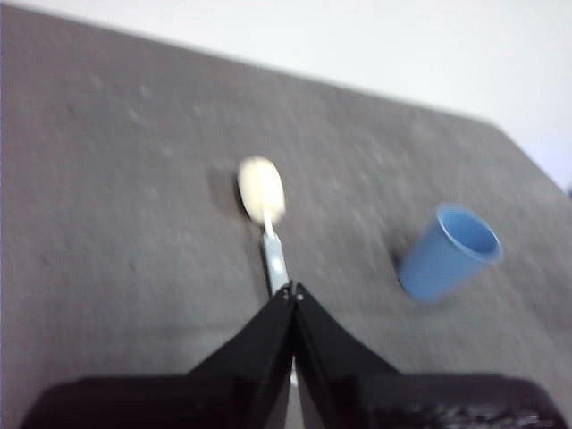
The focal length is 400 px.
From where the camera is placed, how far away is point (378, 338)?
44.8 centimetres

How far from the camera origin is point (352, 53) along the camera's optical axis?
0.871 m

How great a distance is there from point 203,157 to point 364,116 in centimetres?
42.4

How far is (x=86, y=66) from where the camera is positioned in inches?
23.35

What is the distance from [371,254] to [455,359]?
0.523 feet

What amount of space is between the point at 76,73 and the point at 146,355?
433 millimetres

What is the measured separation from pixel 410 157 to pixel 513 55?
0.458 meters

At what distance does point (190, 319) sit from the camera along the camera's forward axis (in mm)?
376

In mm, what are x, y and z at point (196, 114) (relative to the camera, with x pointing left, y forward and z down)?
(146, 617, -152)

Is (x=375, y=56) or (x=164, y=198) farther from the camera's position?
(x=375, y=56)

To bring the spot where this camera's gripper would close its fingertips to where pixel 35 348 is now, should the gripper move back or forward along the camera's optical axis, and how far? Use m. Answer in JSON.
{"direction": "forward", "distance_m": 0.177}

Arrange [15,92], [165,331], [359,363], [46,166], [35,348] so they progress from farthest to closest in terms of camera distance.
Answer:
[15,92], [46,166], [165,331], [35,348], [359,363]

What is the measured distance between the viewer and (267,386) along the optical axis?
0.085m

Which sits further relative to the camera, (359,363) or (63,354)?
(63,354)

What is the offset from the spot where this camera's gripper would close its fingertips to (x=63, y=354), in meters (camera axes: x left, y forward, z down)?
(0.177, 0.182, 0.081)

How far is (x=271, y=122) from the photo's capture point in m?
0.687

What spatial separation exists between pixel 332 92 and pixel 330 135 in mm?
181

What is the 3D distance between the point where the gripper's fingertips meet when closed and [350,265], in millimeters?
389

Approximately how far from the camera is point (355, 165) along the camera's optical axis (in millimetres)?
697

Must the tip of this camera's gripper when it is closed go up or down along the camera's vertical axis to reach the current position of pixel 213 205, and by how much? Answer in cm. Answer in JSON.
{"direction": "up", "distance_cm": 3.9}

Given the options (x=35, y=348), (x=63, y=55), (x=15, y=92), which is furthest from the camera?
(x=63, y=55)

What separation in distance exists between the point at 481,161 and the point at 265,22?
0.556 m

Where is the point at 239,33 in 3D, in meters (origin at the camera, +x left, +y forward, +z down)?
(0.102, 0.774, -0.345)

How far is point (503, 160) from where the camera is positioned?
98.0 cm

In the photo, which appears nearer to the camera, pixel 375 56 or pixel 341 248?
pixel 341 248

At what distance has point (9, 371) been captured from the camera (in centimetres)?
29.3

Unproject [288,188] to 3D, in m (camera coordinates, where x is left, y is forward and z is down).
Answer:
(0.006, 0.578, -0.038)
